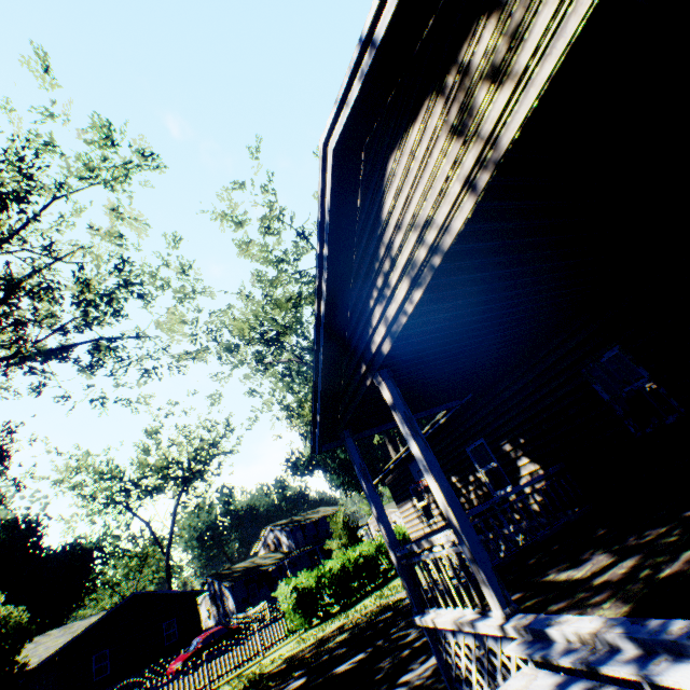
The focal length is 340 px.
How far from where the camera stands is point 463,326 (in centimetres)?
542

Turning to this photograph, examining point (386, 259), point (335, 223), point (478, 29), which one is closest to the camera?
point (478, 29)

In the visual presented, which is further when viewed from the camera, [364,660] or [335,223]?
[364,660]

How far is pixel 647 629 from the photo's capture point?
2572 millimetres

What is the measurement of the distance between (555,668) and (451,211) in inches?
184

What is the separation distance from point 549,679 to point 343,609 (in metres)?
18.9

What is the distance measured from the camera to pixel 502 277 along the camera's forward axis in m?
4.62

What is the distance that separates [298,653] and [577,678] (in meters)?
14.1

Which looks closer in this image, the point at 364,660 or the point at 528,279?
the point at 528,279

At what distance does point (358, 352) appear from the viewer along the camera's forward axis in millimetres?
6027

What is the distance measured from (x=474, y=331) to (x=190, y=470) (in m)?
54.4

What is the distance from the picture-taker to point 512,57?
8.71 feet

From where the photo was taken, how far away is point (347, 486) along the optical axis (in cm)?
5297

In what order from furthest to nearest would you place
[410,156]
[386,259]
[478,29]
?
[386,259] → [410,156] → [478,29]

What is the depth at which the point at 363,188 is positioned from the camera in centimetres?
488

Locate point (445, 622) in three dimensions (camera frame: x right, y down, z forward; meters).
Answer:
(1.44, 3.96, 4.93)

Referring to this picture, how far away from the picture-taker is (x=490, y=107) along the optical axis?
2.90 m

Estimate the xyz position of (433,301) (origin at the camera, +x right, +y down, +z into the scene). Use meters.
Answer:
(1.13, -0.56, 4.39)

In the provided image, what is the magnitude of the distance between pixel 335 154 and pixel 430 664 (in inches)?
363

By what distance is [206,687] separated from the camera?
565 inches

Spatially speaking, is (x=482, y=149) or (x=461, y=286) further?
(x=461, y=286)

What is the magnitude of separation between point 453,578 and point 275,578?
40.7 meters

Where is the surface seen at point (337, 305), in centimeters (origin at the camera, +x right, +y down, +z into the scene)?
(-12, -67, 591)
